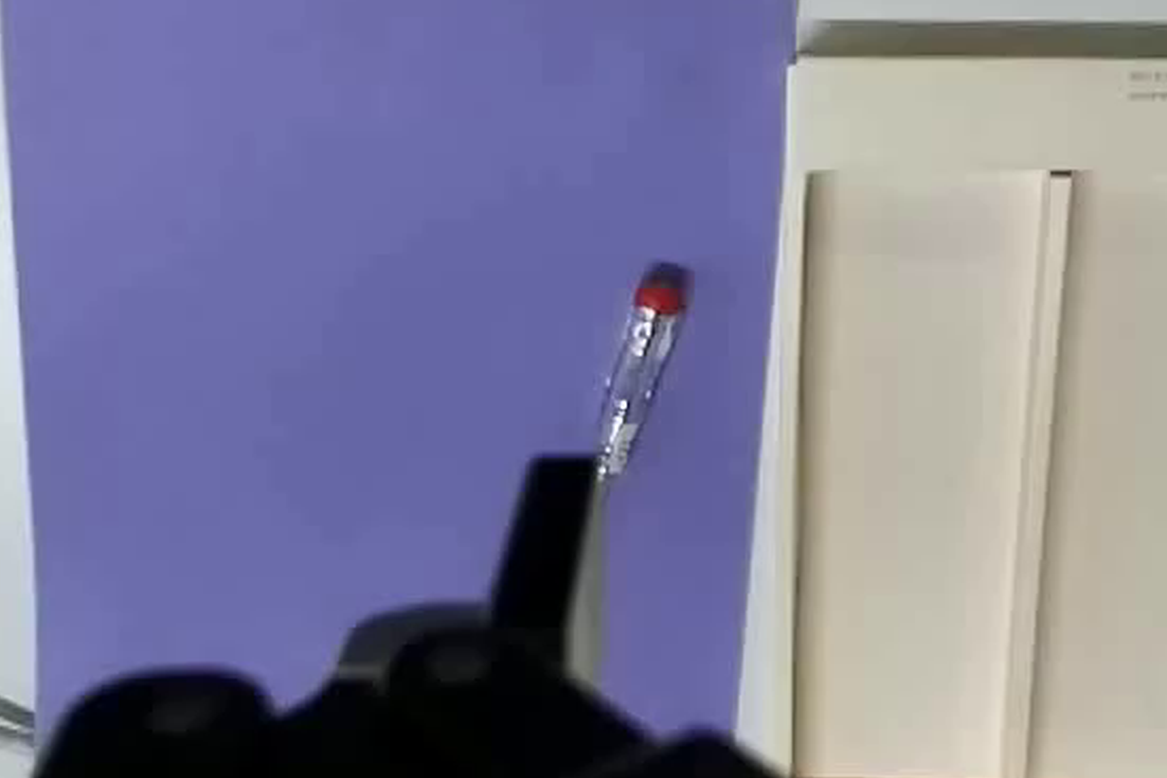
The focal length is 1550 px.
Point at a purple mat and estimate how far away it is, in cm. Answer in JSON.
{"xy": [327, 210], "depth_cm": 52.6}
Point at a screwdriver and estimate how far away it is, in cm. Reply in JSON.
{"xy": [640, 389], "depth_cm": 54.1}
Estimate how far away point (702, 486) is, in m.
0.556
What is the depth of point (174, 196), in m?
0.524
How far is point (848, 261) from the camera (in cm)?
52.8
